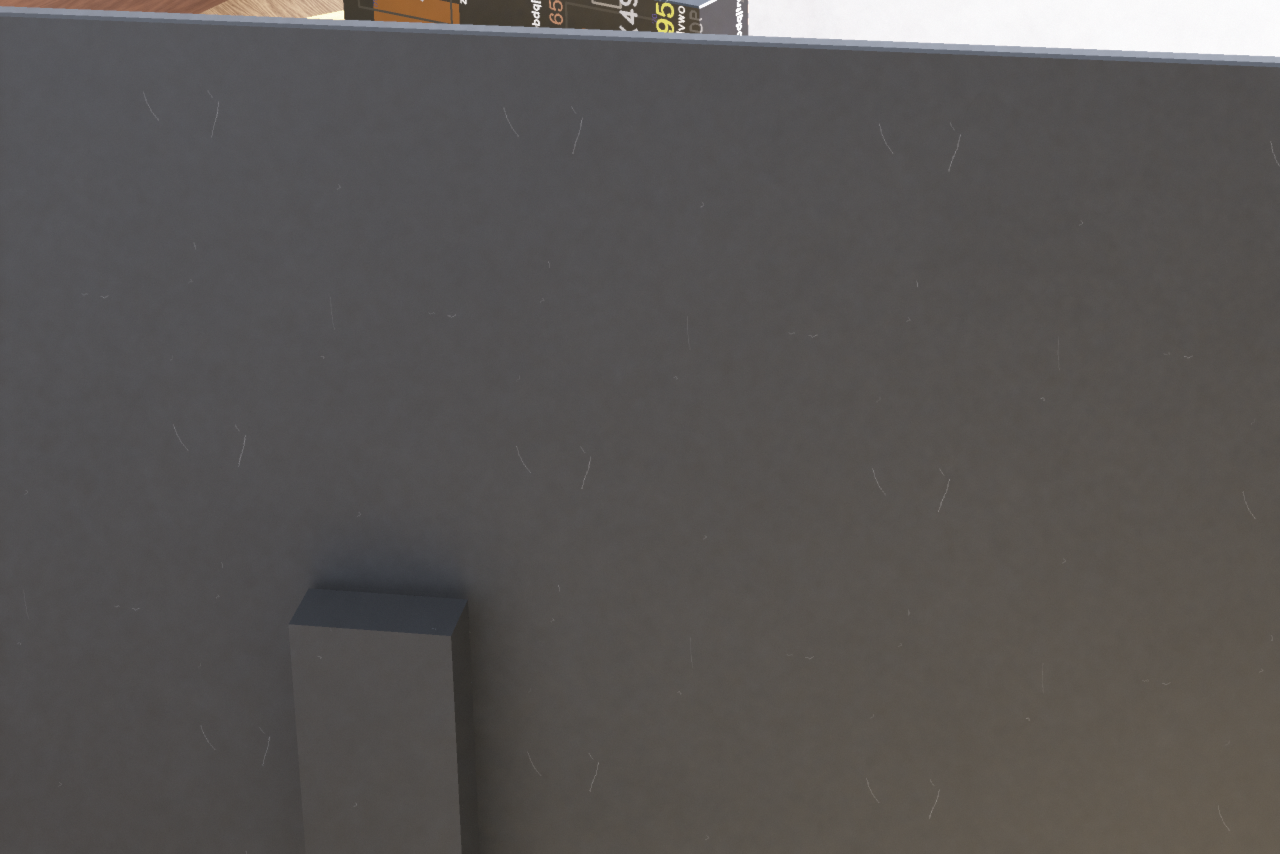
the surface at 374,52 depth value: 93.2 cm
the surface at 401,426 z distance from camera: 98.7 cm
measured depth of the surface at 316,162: 95.1 cm
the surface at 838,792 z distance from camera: 101.9 cm
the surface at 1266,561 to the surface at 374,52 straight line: 32.2 cm
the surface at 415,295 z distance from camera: 96.6 cm
